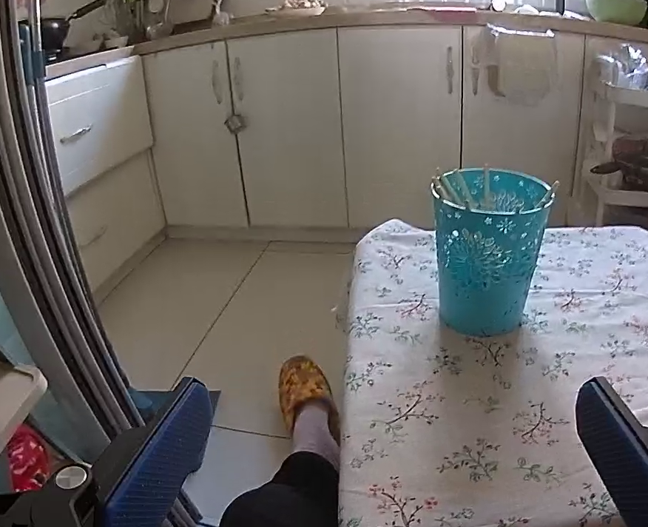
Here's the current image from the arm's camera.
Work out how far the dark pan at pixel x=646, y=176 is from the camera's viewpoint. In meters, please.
0.96
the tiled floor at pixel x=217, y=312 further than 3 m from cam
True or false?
false
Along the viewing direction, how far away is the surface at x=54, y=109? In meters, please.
1.04
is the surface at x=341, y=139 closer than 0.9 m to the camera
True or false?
false
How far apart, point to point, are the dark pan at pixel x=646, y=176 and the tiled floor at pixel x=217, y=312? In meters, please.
1.27
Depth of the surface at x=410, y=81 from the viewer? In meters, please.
1.25
